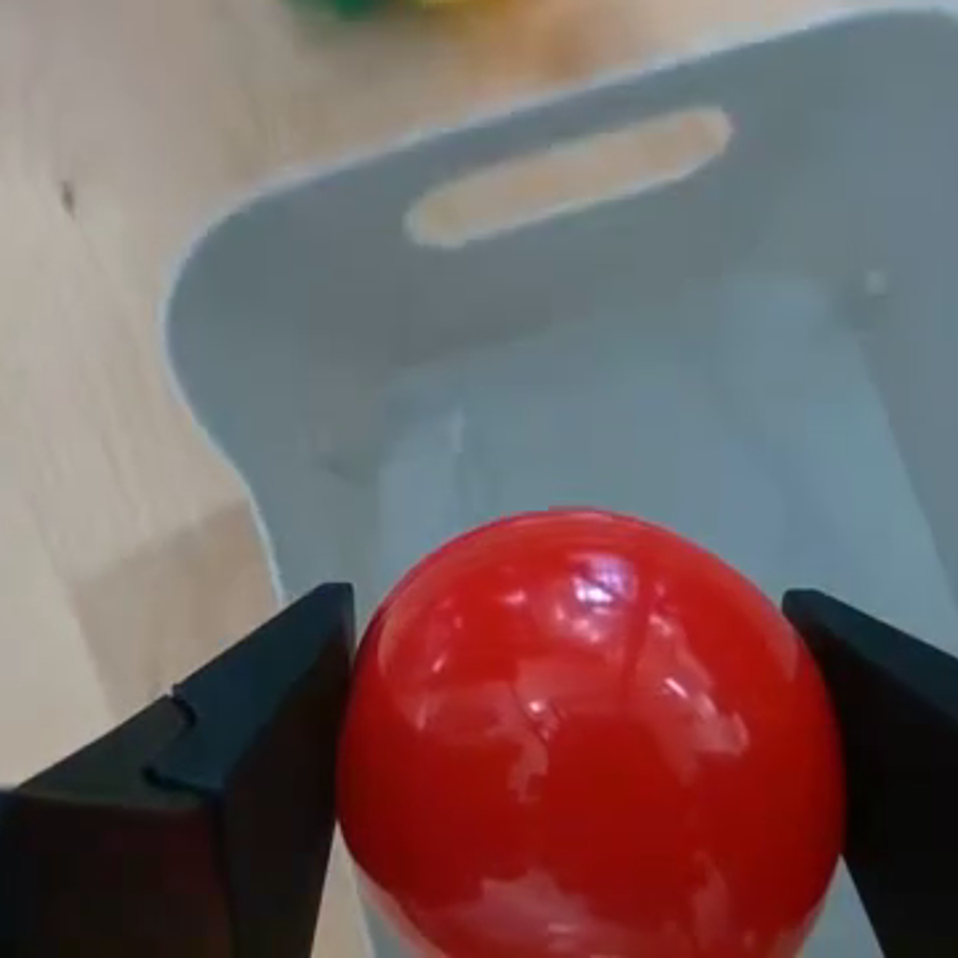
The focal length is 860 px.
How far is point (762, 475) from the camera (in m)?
0.19
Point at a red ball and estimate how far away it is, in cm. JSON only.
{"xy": [592, 762], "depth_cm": 8.3}
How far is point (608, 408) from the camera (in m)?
0.19
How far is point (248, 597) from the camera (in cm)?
19.1
